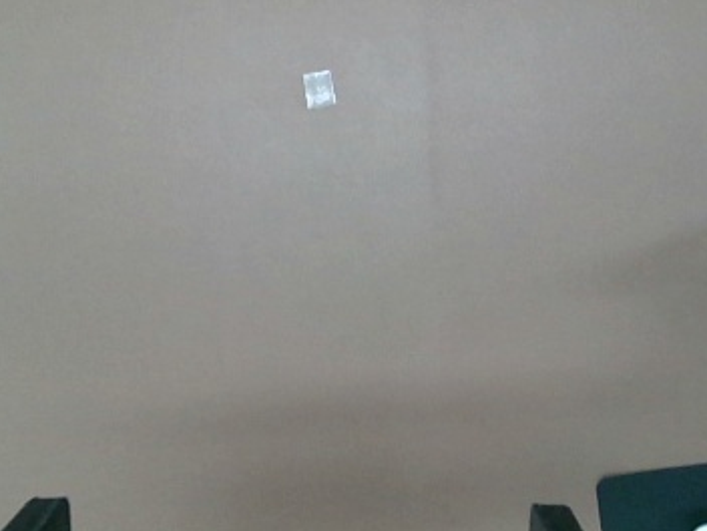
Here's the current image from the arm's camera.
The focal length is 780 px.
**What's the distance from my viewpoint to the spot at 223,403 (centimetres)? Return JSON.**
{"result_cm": 68.2}

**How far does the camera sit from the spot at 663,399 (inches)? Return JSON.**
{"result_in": 26.3}

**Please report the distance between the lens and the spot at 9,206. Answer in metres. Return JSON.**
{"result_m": 0.676}

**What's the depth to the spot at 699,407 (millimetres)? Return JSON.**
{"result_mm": 667}

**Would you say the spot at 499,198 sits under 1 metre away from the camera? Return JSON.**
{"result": true}

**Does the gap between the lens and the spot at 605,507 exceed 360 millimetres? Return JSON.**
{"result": true}

